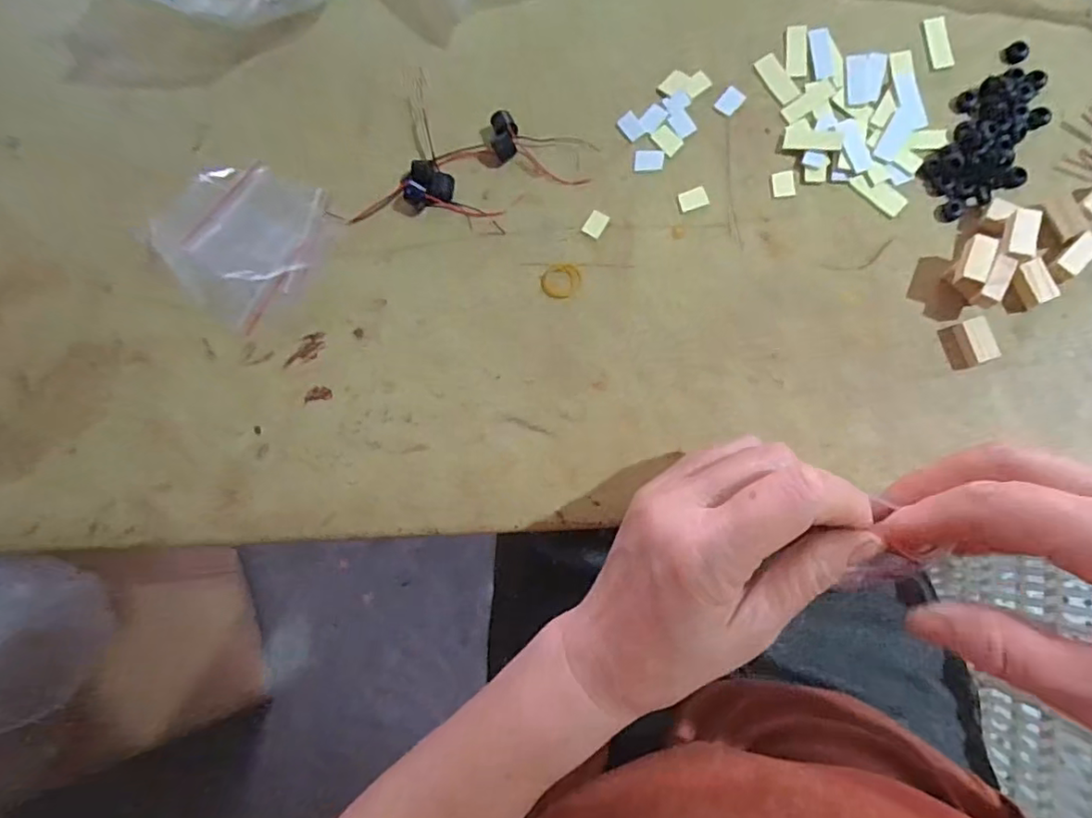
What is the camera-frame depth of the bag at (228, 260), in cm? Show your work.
Edges: (320, 189), (205, 307)
True size parallel to the image plane: about 8.8 cm
Size in pixels = sqrt((320 - 205)^2 + (307 - 189)^2) = 165 px
Focal length: about 600 px
Distance from the camera = focal length * true size / size in pixels = 600 * 8.8 / 165 = 32.0 cm
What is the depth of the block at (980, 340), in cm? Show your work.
Edges: (967, 318), (986, 363)
True size parallel to the image plane: about 2.2 cm
Size in pixels = sqrt((986 - 967)^2 + (363 - 318)^2) = 49 px
Distance from the camera = focal length * true size / size in pixels = 600 * 2.2 / 49 = 26.9 cm
